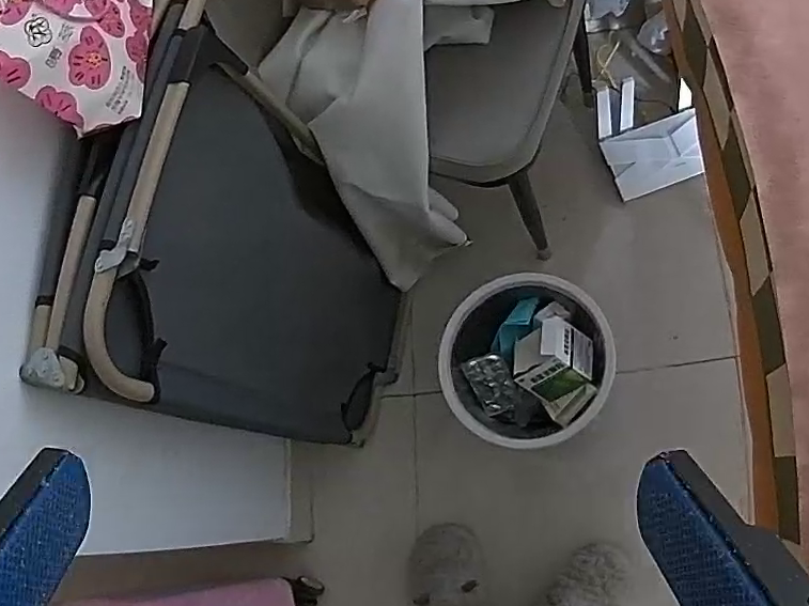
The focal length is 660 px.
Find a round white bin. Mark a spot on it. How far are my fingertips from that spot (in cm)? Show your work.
Where the fingertips would meet: pixel (365, 446), depth ≈ 12.9 cm
Round white bin: pixel (487, 305), depth ≈ 95.3 cm
Ahead = object depth − fingertip depth = 95.3 − 12.9 = 82.4 cm
Right of the fingertips ≈ 18.6 cm
Down from the fingertips ≈ 2.2 cm
Straight-line distance = √(ahead² + right² + down²) = √(82.4² + 18.6² + 2.2²) = 84.5 cm
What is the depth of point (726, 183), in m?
0.58
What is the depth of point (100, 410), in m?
0.73
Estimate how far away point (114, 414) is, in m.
0.76
